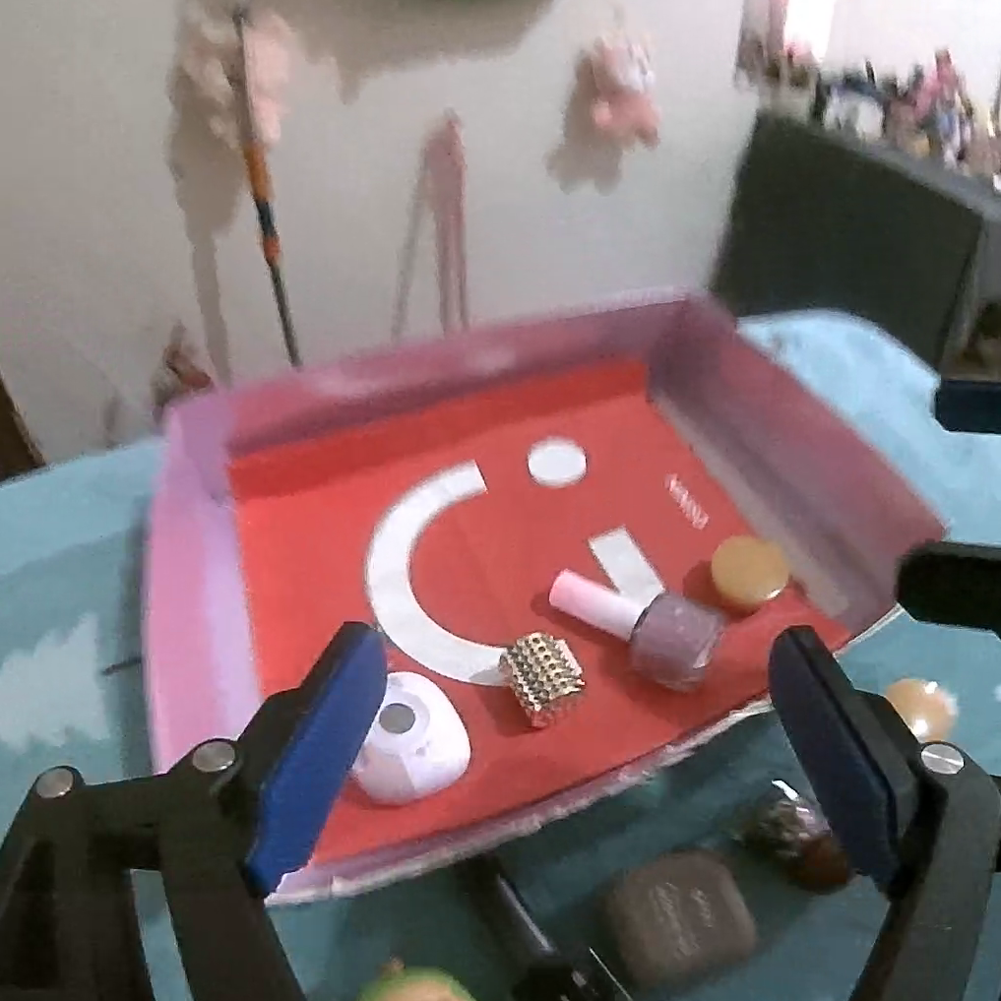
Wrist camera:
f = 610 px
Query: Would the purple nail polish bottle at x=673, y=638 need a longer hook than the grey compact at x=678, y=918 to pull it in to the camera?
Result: Yes
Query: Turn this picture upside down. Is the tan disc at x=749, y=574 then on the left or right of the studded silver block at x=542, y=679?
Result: Left
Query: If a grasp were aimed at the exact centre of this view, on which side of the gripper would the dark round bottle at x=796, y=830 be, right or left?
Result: Right
